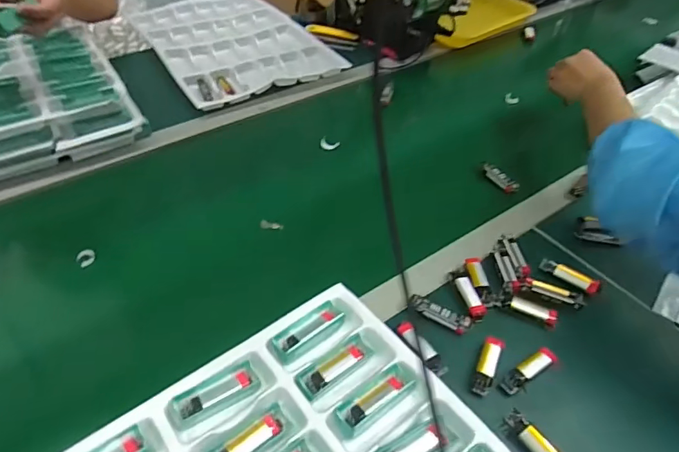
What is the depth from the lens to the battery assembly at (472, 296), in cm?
55.7
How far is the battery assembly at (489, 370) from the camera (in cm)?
49.2
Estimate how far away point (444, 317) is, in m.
0.528
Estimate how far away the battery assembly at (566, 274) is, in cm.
57.8
